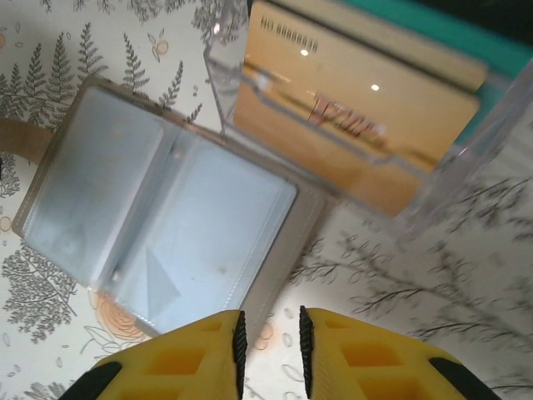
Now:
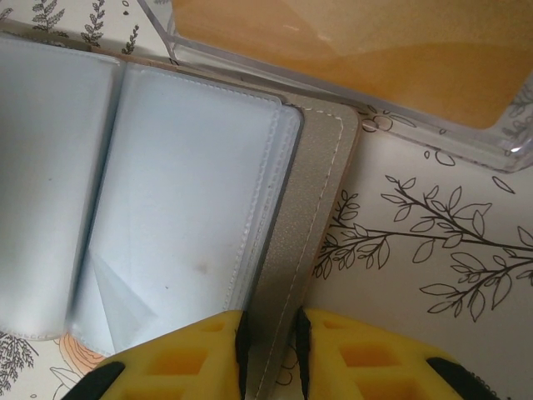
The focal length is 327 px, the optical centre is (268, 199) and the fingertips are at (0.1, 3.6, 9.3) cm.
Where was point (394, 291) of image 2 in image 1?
[335, 298]
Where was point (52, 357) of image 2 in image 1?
[88, 318]
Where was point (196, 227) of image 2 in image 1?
[220, 245]
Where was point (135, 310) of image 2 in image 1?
[168, 290]
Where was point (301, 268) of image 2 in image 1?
[280, 277]
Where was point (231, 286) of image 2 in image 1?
[237, 283]
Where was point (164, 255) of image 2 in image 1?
[195, 258]
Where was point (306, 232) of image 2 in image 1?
[286, 256]
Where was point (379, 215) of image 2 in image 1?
[333, 253]
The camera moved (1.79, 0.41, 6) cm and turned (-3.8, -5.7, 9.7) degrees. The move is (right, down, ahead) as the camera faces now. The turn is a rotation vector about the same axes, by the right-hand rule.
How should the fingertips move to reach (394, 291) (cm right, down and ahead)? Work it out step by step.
Match in image 1: (335, 298)
Lens distortion: small
With the camera's turn undone = (335, 298) rotated by (3.8, 5.7, -9.7) degrees = (382, 262)
Parallax in y = 262 − 291 = -29 px
Pixels from centre = 262 − 199 = 63 px
Depth = (focal length × move down − pixels from centre × move ahead) ÷ parallax = (327 × 0.41 − 63 × 6) ÷ (-29) = (134.07 − 378) ÷ (-29) = -243.93 ÷ (-29) = 8.4 cm
Right of the camera = (x − centre x) × depth ÷ focal length = (394 − 268) × 8.4 ÷ 327 = 3.2 cm
Down from the camera = (y − centre y) × depth ÷ focal length = (291 − 199) × 8.4 ÷ 327 = 2.4 cm
Offset = (right, down, depth) − fingertips = (3.2, 2.4, 8.4) − (0.1, 3.6, 9.3) = (3.1, -1.2, -0.9) cm
Between the fingers? maybe
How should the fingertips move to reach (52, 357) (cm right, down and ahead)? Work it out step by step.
Match in image 1: (88, 318)
Lens distortion: small
With the camera's turn undone = (88, 318) rotated by (3.8, 5.7, -9.7) degrees = (151, 313)
Parallax in x = 151 − 52 = 99 px
Pixels from centre = 151 − 268 = -117 px
Depth = (focal length × move right − pixels from centre × move ahead) ÷ parallax = (327 × 1.79 − (-117) × 6) ÷ 99 = (585.33 − (-702)) ÷ 99 = 1287.33 ÷ 99 = 13.0 cm
Right of the camera ≈ -8.8 cm
Down from the camera ≈ 6.4 cm
Offset = (right, down, depth) − fingertips = (-8.8, 6.4, 13.0) − (0.1, 3.6, 9.3) = (-8.9, 2.8, 3.7) cm
Between the fingers? no
